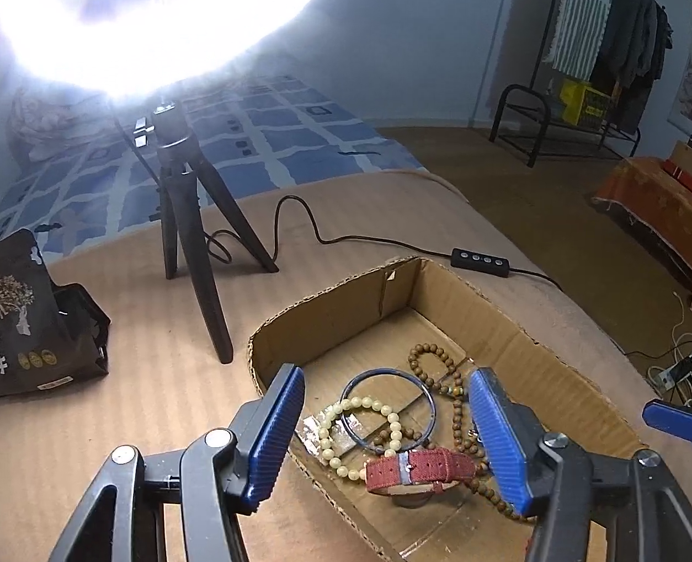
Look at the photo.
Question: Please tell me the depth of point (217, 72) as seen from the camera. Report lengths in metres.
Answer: It's roughly 0.778 metres from the lens.

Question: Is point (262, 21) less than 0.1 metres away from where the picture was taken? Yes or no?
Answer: No.

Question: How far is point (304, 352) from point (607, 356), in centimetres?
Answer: approx 31.8 centimetres

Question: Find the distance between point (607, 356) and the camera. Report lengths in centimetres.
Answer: It's about 28.4 centimetres away.

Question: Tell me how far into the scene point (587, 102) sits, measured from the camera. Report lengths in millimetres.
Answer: Estimated at 1410 millimetres.

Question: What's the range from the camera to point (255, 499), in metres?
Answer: It's roughly 0.065 metres from the lens.

